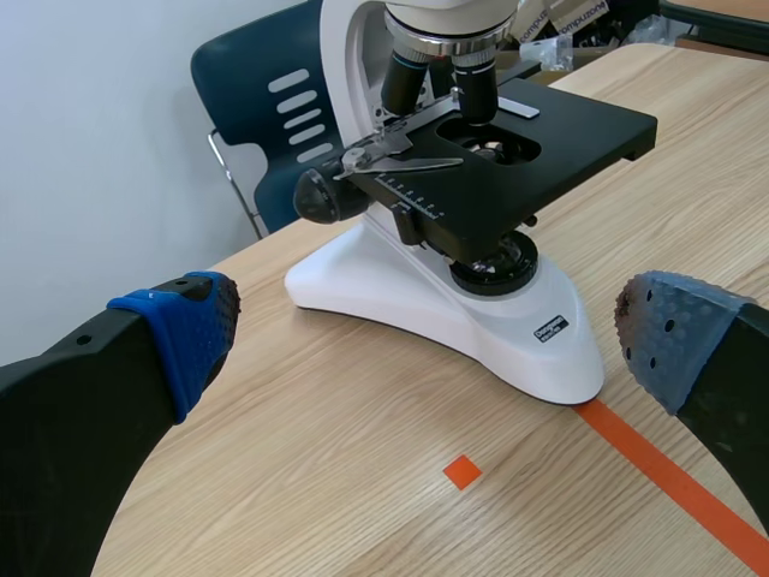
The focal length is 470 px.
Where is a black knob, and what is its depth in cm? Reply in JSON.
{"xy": [325, 201], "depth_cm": 36.8}
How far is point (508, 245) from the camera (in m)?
0.34
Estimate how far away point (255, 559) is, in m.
0.32
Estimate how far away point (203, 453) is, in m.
0.39
